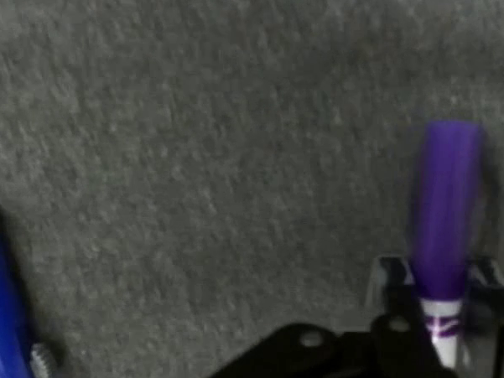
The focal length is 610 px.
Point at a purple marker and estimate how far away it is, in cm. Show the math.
Location: (449, 189)
Edges: (413, 239), (468, 245)
Apparent size = sqrt((468 - 413)^2 + (245 - 239)^2) = 55 px
Physical size: about 1.4 cm
Depth = focal length * physical size / apparent size = 610 * 1.4 / 55 = 15.5 cm
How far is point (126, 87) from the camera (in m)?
0.160
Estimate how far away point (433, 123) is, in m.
0.159
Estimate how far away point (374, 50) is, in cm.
15.8
